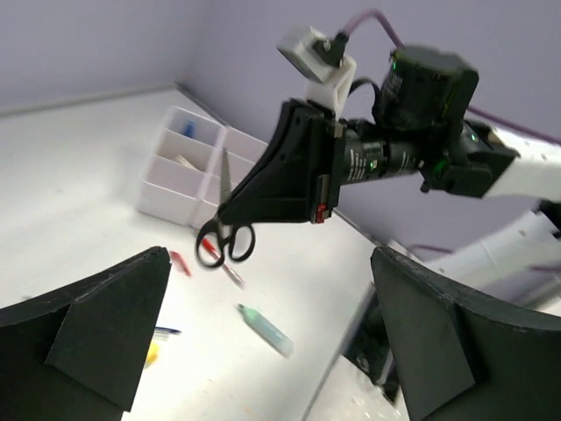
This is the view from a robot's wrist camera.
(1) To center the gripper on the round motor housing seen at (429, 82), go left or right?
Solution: right
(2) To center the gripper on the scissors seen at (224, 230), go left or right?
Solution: left
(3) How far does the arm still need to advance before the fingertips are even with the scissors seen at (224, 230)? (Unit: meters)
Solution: 0.105 m
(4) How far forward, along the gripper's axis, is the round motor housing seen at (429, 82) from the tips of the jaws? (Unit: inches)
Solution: 7.0 in
